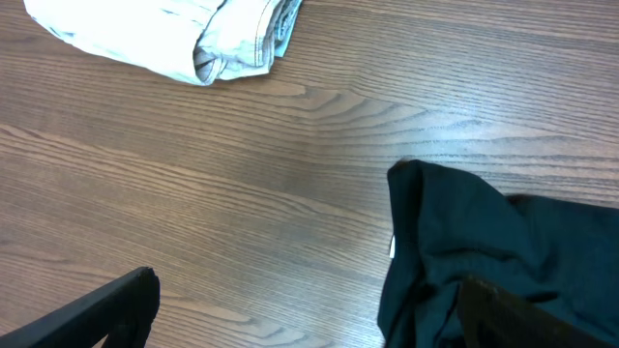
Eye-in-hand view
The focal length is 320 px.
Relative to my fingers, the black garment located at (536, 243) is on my right.
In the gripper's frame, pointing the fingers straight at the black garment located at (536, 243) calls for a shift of 21.3 centimeters right and 11.5 centimeters down.
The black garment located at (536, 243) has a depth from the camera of 29.4 centimeters.
